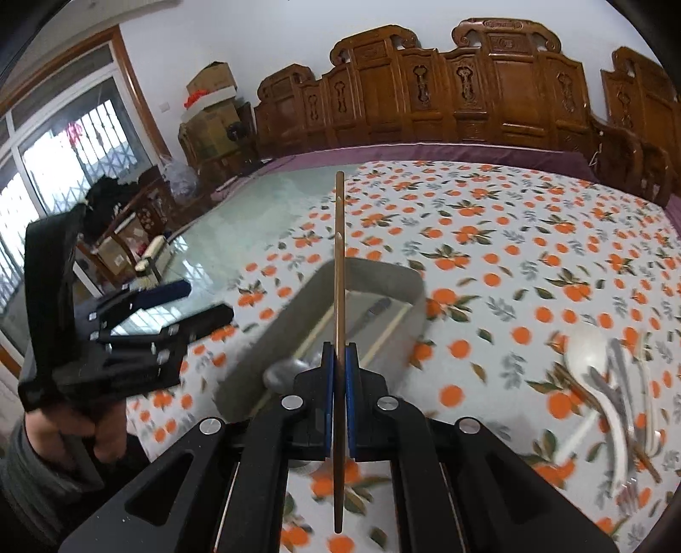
deeper object, point <327, 235> vs point <243, 371>: Point <327, 235>.
point <386, 486> depth estimate: 15.8 cm.
lens-to-point <145, 128> distance: 141.1 cm.
Euclidean point <243, 371>–point <327, 235>: 28.7 cm.
point <390, 169> vs point <534, 187> nearer camera: Point <534, 187>.
